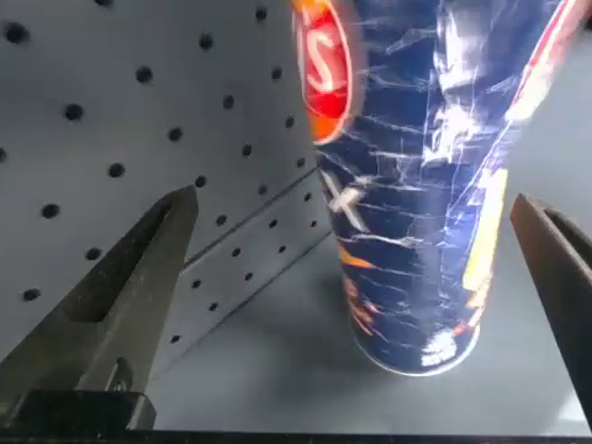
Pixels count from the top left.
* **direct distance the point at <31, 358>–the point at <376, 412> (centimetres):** 15.1
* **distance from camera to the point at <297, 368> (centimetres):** 20.0
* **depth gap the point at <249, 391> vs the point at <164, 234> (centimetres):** 9.3
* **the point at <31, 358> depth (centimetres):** 7.3
